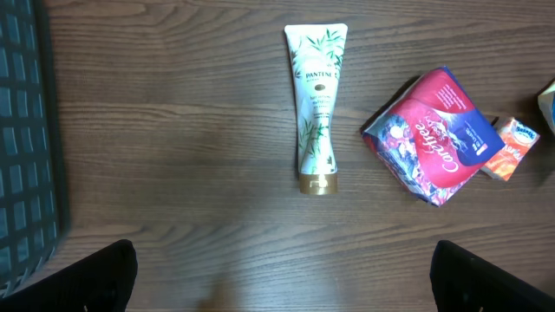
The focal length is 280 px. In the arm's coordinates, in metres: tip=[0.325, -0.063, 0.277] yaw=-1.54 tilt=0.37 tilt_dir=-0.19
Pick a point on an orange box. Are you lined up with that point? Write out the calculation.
Orange box: at (519, 137)
Where the gripper would land: (259, 162)
Error right in the picture: about 0.338 m
Error up in the picture: about 0.040 m
Picture right, in the arm's axes = (cos(yaw), sin(yaw)) = (cos(-1.54), sin(-1.54)) = (0.031, -1.000)
Picture up, in the arm's axes = (-sin(yaw), cos(yaw)) = (1.000, 0.031)
Move = error right * picture right + error up * picture up = 0.338 * (0.031, -1.000) + 0.040 * (1.000, 0.031) = (0.050, -0.337) m
Target = tip + move = (0.325, -0.063) + (0.050, -0.337) = (0.375, -0.400) m
Length of the move = sqrt(0.050^2 + (-0.337)^2) = 0.341 m
Lined up (within 0.02 m)? 0.341 >= 0.02, so no
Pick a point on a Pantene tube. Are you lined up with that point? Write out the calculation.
Pantene tube: at (315, 40)
Where the gripper would land: (259, 162)
Error right in the picture: about 0.067 m
Error up in the picture: about 0.154 m
Picture right, in the arm's axes = (cos(yaw), sin(yaw)) = (cos(-1.54), sin(-1.54)) = (0.031, -1.000)
Picture up, in the arm's axes = (-sin(yaw), cos(yaw)) = (1.000, 0.031)
Move = error right * picture right + error up * picture up = 0.067 * (0.031, -1.000) + 0.154 * (1.000, 0.031) = (0.156, -0.062) m
Target = tip + move = (0.325, -0.063) + (0.156, -0.062) = (0.481, -0.125) m
Length of the move = sqrt(0.156^2 + (-0.062)^2) = 0.168 m
Lined up (within 0.02 m)? 0.168 >= 0.02, so no
